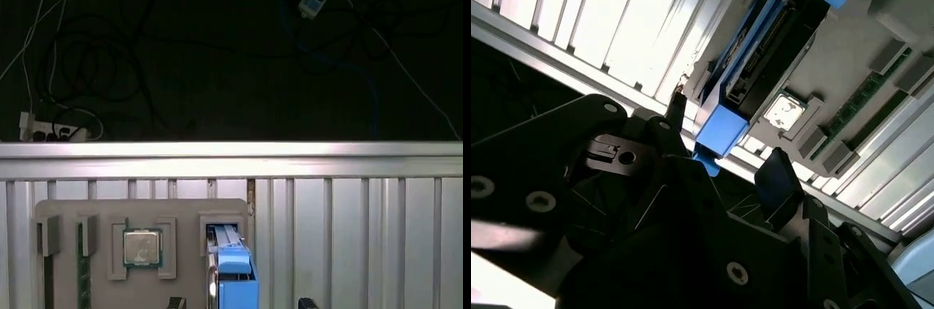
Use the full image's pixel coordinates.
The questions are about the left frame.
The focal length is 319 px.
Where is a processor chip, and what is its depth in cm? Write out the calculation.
Pixel: (141, 248)
Endpoints: (123, 247), (161, 247)
Apparent span = 161 - 123 = 38 px
Real span ~ 3.5 cm
Distance from the camera = focal length * real span / apparent span = 319 * 3.5 / 38 = 29.4 cm
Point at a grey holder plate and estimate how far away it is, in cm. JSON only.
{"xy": [71, 212], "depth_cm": 30.2}
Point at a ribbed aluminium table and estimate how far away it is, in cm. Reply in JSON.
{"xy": [369, 253], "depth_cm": 33.0}
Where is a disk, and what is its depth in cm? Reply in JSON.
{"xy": [236, 294], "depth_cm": 16.3}
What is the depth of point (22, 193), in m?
0.31
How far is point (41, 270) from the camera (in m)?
0.29
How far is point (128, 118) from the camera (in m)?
1.12
